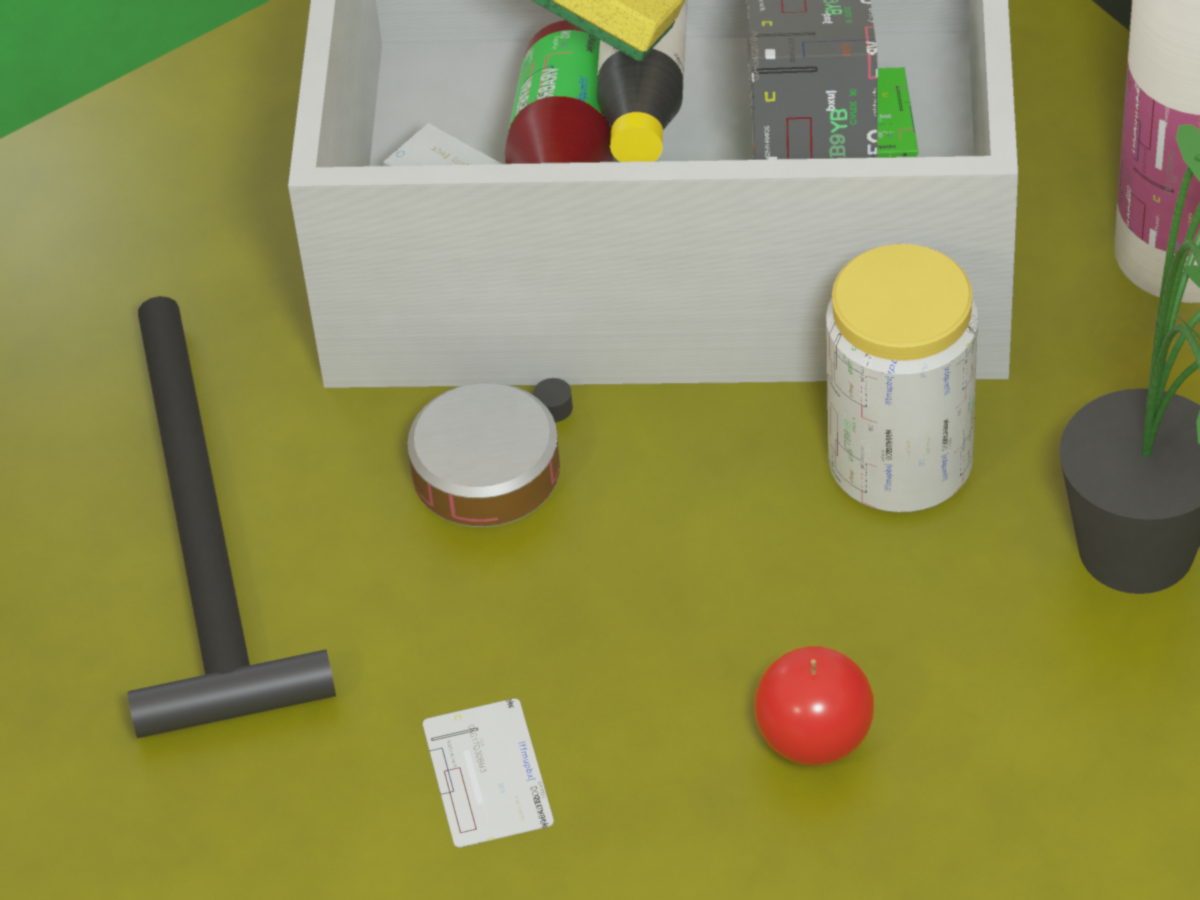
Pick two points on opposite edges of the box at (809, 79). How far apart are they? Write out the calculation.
Actual size ~ 7.2 cm
Edges: (749, 80), (876, 78)
Size in the image = sqrt((876 - 749)**2 + (80 - 78)**2) = 127 px
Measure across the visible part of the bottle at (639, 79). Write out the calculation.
Actual size ~ 5.0 cm
Edges: (597, 78), (683, 82)
Size in the image = sqrt((683 - 597)**2 + (82 - 78)**2) = 86 px
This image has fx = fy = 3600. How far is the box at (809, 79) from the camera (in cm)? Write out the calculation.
Distance from the camera = focal length * actual size / size in the image = 3600 * 7.2 / 127 = 204.1 cm
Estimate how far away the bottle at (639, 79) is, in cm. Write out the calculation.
Distance from the camera = focal length * actual size / size in the image = 3600 * 5.0 / 86 = 209.3 cm
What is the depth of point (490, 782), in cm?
192.7
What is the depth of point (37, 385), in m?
2.129
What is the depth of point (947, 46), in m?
2.264
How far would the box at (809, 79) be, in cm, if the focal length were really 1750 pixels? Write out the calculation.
Distance from the camera = focal length * actual size / size in the image = 1750 * 7.2 / 127 = 99.2 cm
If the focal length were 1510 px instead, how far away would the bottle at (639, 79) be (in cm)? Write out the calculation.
Distance from the camera = focal length * actual size / size in the image = 1510 * 5.0 / 86 = 87.8 cm
